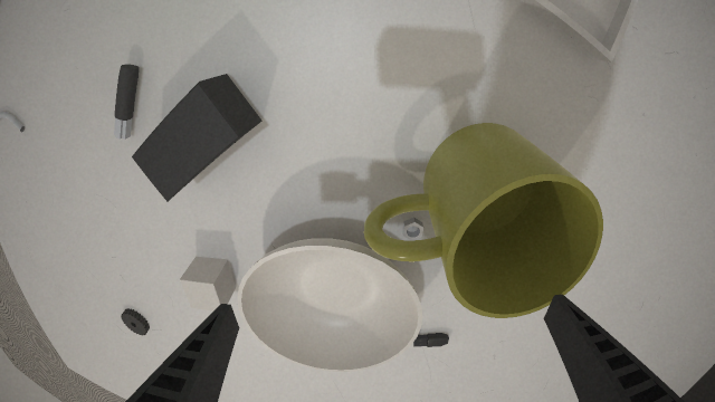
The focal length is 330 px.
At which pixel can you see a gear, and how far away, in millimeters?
(135, 322), 287 millimeters

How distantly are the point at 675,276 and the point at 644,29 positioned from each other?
0.274 metres

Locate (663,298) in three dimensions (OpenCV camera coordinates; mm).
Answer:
(357, 114, 250)

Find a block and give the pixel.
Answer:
(194, 134)

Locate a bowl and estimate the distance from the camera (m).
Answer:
[330, 305], 0.252 m

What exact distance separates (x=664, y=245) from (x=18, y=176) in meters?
0.679

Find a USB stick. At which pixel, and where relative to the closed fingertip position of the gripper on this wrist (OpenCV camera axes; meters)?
(431, 340), offset (0.053, 0.088, 0.177)

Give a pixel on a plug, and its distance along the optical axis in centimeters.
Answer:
(125,101), 17.3 centimeters

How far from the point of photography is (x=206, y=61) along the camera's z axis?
0.174 metres

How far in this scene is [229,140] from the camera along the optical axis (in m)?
0.159

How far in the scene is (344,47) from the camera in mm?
169

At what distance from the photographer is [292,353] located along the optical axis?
24.0 cm

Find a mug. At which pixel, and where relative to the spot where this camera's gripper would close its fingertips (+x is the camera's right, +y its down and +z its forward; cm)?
(509, 235), offset (9.0, -1.0, 11.5)

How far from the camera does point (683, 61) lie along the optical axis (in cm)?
14.3

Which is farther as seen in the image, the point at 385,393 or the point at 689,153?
the point at 385,393

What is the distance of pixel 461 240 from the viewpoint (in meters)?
0.203

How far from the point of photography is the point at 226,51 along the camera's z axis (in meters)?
0.171

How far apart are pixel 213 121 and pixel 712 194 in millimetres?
434

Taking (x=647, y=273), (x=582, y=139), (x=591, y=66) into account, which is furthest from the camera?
(x=647, y=273)

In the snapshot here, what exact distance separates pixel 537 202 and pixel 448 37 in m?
0.117

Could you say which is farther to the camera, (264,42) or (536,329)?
(536,329)

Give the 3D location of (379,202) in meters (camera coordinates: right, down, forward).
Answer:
(0.014, 0.001, 0.212)

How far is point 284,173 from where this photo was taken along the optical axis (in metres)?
0.206
